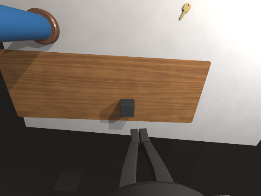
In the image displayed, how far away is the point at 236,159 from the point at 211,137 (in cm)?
154.7

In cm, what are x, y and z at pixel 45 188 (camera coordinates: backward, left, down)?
(-177.4, 119.6, 127.1)

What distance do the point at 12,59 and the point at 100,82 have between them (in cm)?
28.6

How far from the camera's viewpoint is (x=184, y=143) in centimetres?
146.4

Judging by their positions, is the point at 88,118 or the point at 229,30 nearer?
the point at 229,30

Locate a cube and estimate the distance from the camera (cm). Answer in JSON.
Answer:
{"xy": [127, 107], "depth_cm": 43.5}

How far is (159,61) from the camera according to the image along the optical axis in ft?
1.375

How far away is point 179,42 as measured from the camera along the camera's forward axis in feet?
1.298

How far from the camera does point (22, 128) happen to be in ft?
4.345

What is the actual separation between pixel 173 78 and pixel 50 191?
2.342 meters

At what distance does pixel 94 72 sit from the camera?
0.430m

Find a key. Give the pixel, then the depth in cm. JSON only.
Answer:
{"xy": [185, 9], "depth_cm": 35.6}

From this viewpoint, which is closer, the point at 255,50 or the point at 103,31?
the point at 103,31

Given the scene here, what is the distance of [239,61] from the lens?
425 mm

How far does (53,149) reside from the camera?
1459 mm

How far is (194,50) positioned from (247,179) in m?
2.380

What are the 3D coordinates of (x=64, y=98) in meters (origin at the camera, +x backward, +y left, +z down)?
(-0.468, 0.243, 0.001)

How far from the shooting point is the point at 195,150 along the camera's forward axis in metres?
1.513

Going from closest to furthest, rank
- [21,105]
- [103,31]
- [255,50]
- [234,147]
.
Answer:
1. [103,31]
2. [255,50]
3. [21,105]
4. [234,147]
